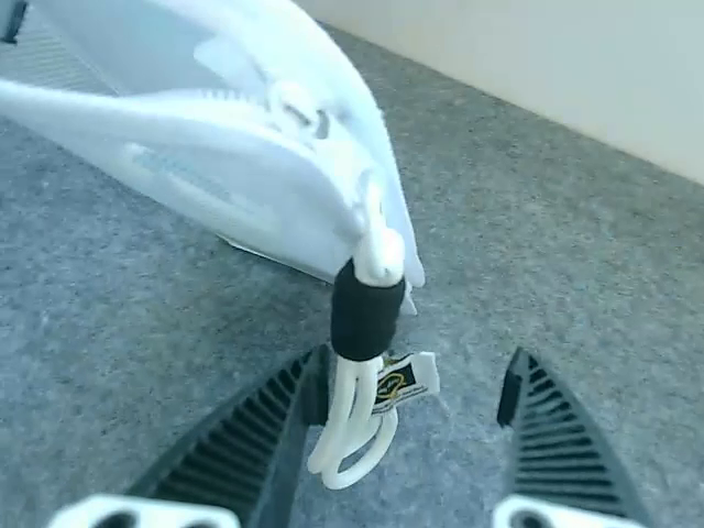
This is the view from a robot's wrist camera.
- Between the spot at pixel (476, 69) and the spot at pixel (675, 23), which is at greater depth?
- the spot at pixel (476, 69)
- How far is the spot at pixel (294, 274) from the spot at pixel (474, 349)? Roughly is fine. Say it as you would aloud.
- one hundred seven millimetres
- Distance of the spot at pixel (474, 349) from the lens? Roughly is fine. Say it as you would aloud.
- two hundred sixty millimetres
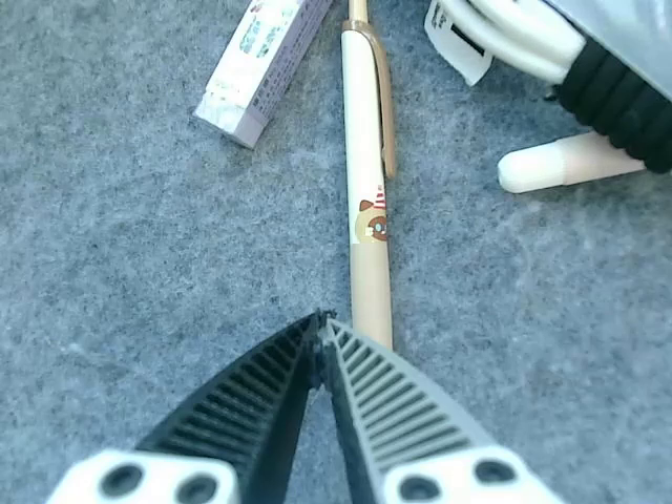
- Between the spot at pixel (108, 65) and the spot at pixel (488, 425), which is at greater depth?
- the spot at pixel (108, 65)
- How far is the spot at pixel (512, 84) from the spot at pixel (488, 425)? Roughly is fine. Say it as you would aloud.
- ninety-five millimetres
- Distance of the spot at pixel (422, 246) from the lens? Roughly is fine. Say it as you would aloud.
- one hundred thirty-six millimetres
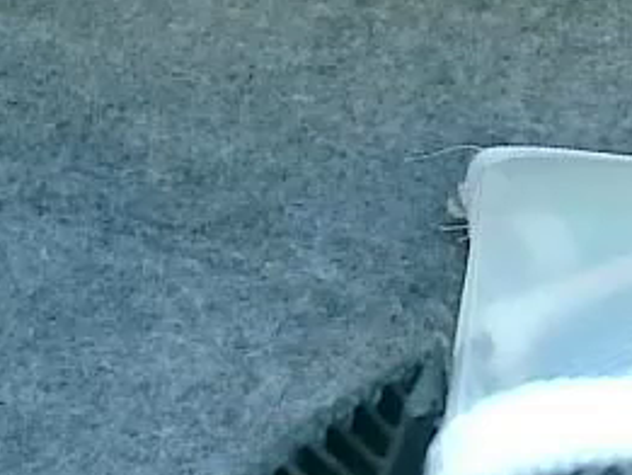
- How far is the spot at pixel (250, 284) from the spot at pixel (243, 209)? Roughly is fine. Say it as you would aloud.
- twenty-two millimetres
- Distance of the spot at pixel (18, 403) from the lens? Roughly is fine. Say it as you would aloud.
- two hundred eighty-nine millimetres
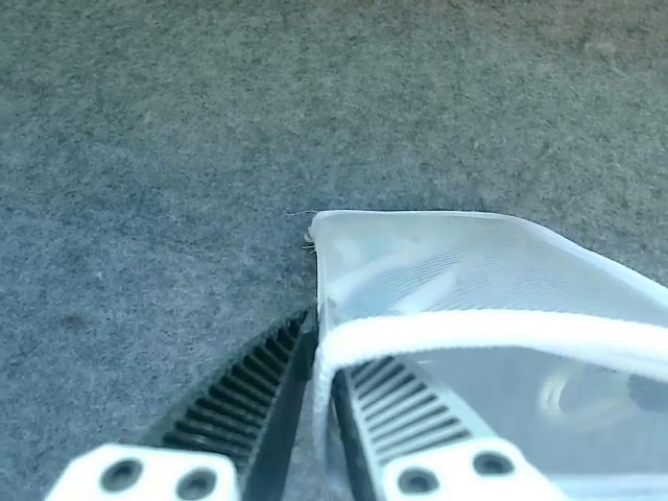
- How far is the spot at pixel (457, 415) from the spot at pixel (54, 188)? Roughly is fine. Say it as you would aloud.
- two hundred sixty-seven millimetres
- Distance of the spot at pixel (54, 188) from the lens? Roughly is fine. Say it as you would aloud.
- two hundred seventy-two millimetres
